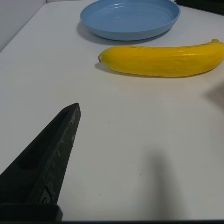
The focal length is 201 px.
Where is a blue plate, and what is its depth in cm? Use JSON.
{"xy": [130, 18], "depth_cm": 43.6}
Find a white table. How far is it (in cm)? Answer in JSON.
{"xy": [131, 155], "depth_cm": 20.1}
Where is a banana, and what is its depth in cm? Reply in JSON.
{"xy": [164, 60], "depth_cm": 26.7}
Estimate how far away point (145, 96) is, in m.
0.262
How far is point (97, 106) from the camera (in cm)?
25.2
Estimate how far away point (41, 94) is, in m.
0.274
